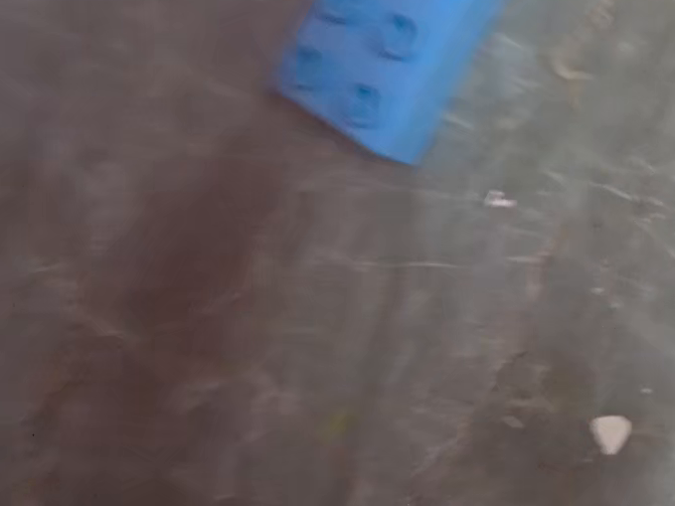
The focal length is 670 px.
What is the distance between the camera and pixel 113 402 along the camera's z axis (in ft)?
0.701

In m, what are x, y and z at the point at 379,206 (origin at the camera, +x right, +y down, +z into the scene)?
(0.012, -0.011, 0.177)

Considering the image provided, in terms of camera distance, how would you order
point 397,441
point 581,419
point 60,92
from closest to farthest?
point 581,419 < point 397,441 < point 60,92

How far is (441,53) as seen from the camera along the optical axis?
150mm

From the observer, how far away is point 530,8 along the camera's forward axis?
6.24 inches

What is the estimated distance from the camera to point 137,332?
21.0 centimetres

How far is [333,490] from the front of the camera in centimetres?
18.2

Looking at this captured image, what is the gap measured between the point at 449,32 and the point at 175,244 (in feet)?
0.315

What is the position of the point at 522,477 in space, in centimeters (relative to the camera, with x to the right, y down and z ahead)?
(4.5, 5.2, 15.8)

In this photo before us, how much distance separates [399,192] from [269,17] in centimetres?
5.6

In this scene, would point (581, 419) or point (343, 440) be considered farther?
point (343, 440)

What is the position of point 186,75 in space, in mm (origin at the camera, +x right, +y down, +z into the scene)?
(-36, -44, 204)

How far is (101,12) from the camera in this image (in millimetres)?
216

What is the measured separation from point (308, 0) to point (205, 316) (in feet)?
0.271

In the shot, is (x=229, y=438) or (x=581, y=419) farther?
(x=229, y=438)

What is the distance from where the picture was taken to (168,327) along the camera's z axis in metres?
0.206

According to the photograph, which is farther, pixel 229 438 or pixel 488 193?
pixel 229 438

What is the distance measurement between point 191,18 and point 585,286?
4.92 inches

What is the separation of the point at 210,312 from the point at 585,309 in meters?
0.101

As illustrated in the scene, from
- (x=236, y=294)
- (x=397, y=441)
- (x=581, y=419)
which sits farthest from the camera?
(x=236, y=294)

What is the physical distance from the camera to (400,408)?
0.174 metres

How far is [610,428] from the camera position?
5.82 inches

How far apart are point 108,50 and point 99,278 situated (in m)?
0.059
